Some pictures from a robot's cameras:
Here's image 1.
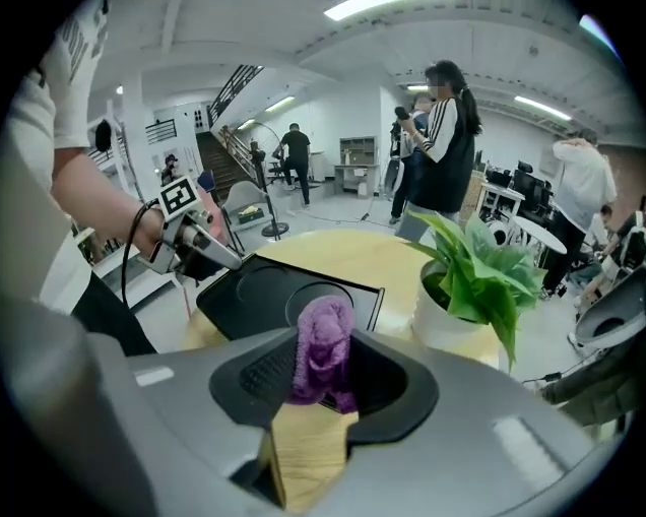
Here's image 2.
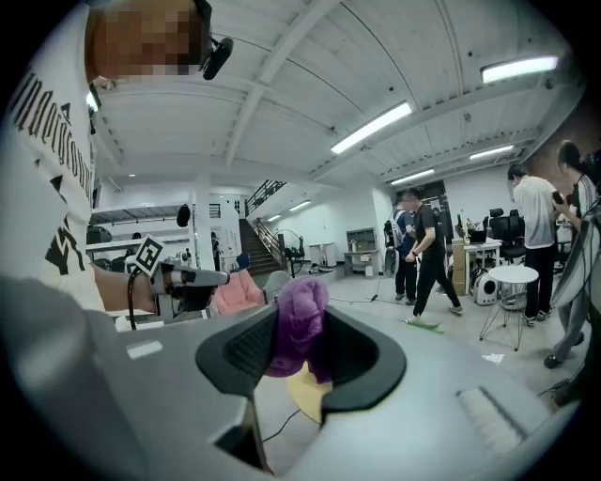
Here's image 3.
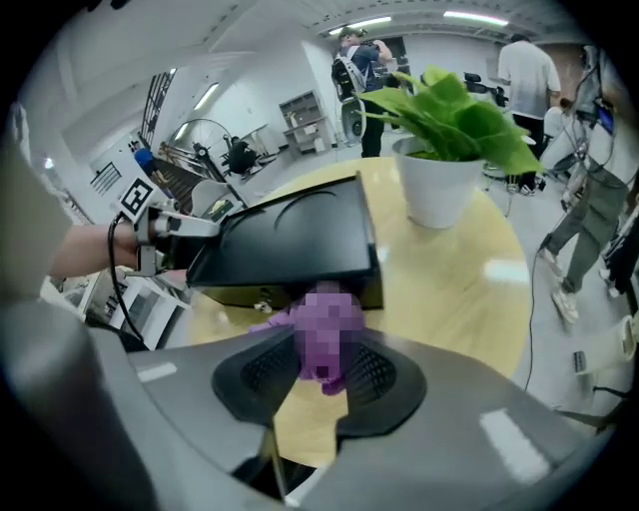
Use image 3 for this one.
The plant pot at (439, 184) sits 0.12 m from the camera.
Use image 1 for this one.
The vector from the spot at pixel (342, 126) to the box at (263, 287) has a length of 4.08 m.
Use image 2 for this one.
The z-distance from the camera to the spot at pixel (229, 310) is 1.58 m.
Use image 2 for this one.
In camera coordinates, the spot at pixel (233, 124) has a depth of 1.60 m.
